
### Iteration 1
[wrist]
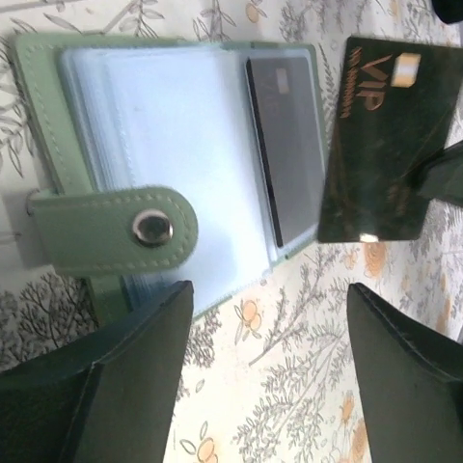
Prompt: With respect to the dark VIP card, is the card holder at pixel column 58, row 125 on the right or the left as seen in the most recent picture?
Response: left


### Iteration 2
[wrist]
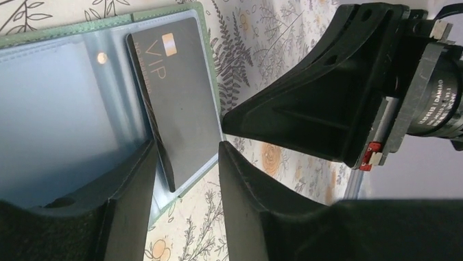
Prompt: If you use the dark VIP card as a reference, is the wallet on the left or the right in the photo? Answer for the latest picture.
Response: left

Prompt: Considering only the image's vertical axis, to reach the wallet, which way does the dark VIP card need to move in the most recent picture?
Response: down

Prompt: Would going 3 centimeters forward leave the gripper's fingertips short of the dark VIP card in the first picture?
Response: yes

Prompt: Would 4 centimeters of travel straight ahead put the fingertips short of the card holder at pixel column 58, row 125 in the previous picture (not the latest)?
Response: no

